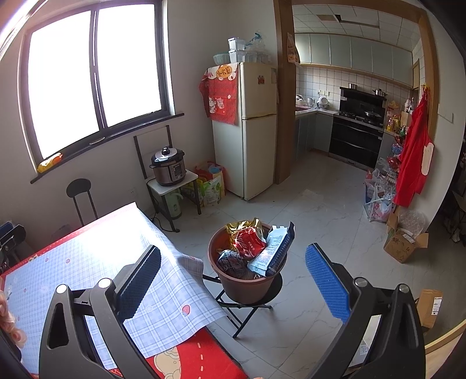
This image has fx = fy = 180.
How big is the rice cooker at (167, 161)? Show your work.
True size ≈ 32.6 cm
Edge pixels: (166, 146), (169, 186)
Size in pixels = √((169 − 166)² + (186 − 146)²) = 40 px
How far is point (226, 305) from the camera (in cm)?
57.5
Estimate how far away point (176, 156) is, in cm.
134.8
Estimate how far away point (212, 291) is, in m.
1.096
